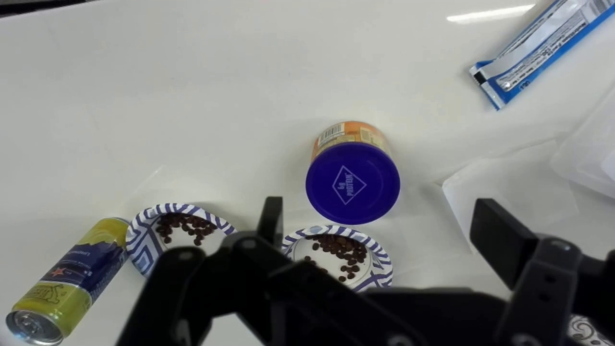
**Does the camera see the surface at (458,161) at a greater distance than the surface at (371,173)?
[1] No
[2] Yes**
2

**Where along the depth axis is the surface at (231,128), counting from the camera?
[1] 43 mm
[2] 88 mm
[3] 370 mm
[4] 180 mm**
3

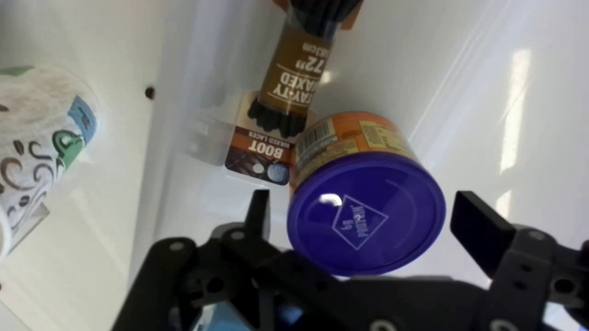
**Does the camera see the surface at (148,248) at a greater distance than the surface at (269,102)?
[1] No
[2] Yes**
2

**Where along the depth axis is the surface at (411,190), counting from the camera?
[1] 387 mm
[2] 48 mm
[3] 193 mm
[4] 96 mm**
3

